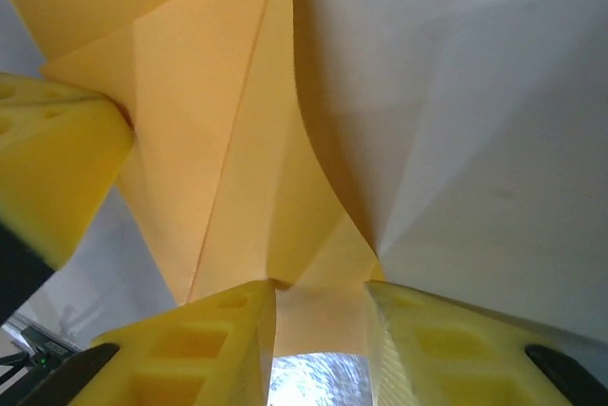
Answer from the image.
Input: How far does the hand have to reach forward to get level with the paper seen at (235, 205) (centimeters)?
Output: 1.9cm.
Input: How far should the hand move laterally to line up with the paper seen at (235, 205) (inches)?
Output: 0.9in to the left.
